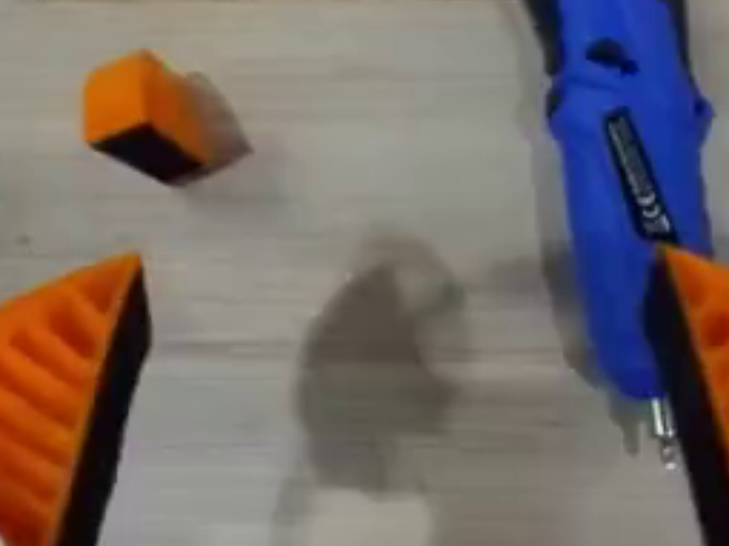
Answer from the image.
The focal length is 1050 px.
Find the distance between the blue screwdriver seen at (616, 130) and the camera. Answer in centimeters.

~34.4 cm

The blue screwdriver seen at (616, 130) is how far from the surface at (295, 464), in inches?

~6.5 in

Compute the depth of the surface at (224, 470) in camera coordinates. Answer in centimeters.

~39.1 cm

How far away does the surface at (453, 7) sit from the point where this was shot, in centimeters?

~39.5 cm

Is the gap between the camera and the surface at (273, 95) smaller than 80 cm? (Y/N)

Y

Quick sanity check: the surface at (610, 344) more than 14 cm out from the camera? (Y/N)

Y

